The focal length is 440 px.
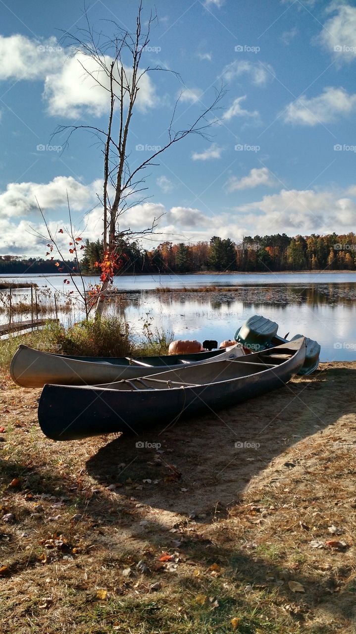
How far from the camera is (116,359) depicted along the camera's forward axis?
7.59 meters

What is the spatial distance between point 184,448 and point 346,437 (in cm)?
197

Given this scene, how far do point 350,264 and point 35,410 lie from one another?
79.7 m

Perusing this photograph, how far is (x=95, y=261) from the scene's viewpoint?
11.0m

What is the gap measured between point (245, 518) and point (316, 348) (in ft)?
20.8

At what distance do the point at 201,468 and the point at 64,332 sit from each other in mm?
5346

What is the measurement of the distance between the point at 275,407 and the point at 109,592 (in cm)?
447

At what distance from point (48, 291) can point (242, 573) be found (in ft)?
52.5

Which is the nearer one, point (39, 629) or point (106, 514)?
point (39, 629)

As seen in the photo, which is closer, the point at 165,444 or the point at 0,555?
the point at 0,555

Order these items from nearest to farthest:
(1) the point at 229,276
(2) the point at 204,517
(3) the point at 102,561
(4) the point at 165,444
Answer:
(3) the point at 102,561
(2) the point at 204,517
(4) the point at 165,444
(1) the point at 229,276

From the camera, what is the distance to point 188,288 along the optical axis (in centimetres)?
3844

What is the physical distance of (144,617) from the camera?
2.50m

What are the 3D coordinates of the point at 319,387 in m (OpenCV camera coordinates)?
(2.60, 1.29, 8.03)

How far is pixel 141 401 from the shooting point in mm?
4762

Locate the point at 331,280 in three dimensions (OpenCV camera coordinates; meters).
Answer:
(19.18, -4.55, 54.69)

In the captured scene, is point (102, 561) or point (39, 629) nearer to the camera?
point (39, 629)

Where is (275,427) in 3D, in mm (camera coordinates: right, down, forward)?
(1297, 1472, 5820)

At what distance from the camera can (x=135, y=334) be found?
12.2 m

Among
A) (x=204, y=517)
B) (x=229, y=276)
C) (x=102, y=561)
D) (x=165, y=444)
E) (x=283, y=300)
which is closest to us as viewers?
(x=102, y=561)

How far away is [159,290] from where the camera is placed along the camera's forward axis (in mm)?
37969

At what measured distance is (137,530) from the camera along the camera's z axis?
136 inches

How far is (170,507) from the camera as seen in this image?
3795mm
